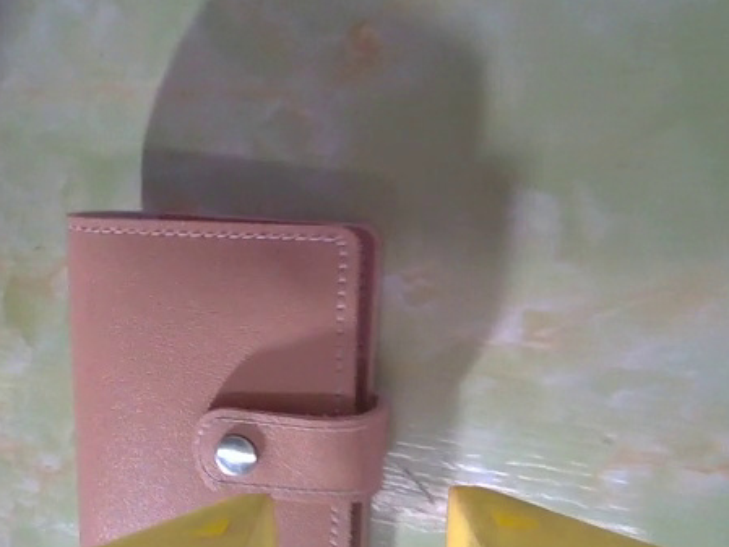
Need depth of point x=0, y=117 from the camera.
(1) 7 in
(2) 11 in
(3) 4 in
1
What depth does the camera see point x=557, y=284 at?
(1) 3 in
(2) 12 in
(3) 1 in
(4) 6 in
4
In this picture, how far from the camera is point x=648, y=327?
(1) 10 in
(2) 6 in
2
